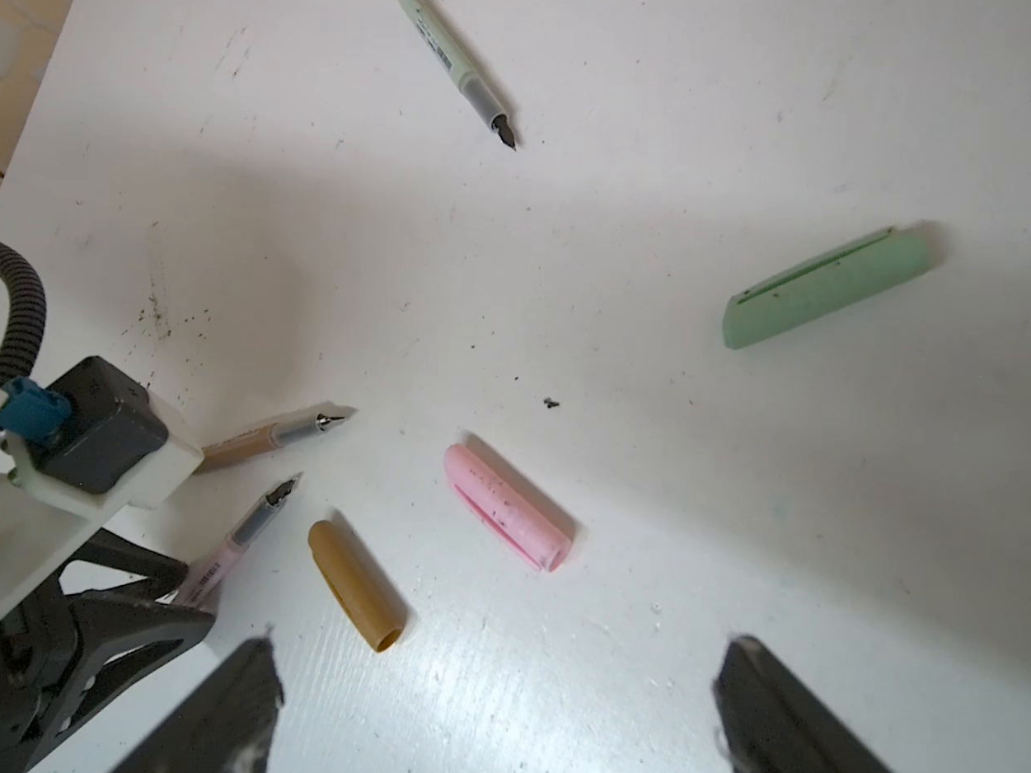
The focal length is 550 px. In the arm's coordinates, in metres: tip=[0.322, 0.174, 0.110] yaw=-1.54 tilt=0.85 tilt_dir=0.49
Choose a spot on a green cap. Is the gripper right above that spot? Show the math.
Green cap: pixel (830, 285)
Spot straight below the gripper: (636, 605)
Error right in the picture ≈ 0.068 m
Error up in the picture ≈ 0.091 m
Picture right, in the arm's axes = (cos(yaw), sin(yaw)) = (cos(-1.54), sin(-1.54)) = (0.031, -1.000)
Picture up, in the arm's axes = (-sin(yaw), cos(yaw)) = (1.000, 0.031)
Move = error right × picture right + error up × picture up = 0.068 × (0.031, -1.000) + 0.091 × (1.000, 0.031) = (0.093, -0.065) m
Target = tip + move = (0.322, 0.174) + (0.093, -0.065) = (0.415, 0.109) m
Length of the move = √(0.093² + (-0.065)²) = 0.113 m
Lined up (within 0.02 m)? 0.113 ≥ 0.02, so no
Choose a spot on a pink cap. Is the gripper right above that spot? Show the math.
Pink cap: pixel (508, 509)
Spot straight below the gripper: (636, 605)
Error right in the picture ≈ -0.041 m
Error up in the picture ≈ 0.028 m
Picture right, in the arm's axes = (cos(yaw), sin(yaw)) = (cos(-1.54), sin(-1.54)) = (0.031, -1.000)
Picture up, in the arm's axes = (-sin(yaw), cos(yaw)) = (1.000, 0.031)
Move = error right × picture right + error up × picture up = -0.041 × (0.031, -1.000) + 0.028 × (1.000, 0.031) = (0.027, 0.042) m
Target = tip + move = (0.322, 0.174) + (0.027, 0.042) = (0.349, 0.216) m
Length of the move = √(0.027² + 0.042²) = 0.050 m
Lined up (within 0.02 m)? 0.050 ≥ 0.02, so no
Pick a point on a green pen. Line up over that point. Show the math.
Green pen: pixel (452, 63)
Spot straight below the gripper: (636, 605)
Error right in the picture ≈ -0.072 m
Error up in the picture ≈ 0.223 m
Picture right, in the arm's axes = (cos(yaw), sin(yaw)) = (cos(-1.54), sin(-1.54)) = (0.031, -1.000)
Picture up, in the arm's axes = (-sin(yaw), cos(yaw)) = (1.000, 0.031)
Move = error right × picture right + error up × picture up = -0.072 × (0.031, -1.000) + 0.223 × (1.000, 0.031) = (0.221, 0.079) m
Target = tip + move = (0.322, 0.174) + (0.221, 0.079) = (0.543, 0.253) m
Length of the move = √(0.221² + 0.079²) = 0.235 m
Lined up already (within 0.02 m)? 0.235 ≥ 0.02, so no
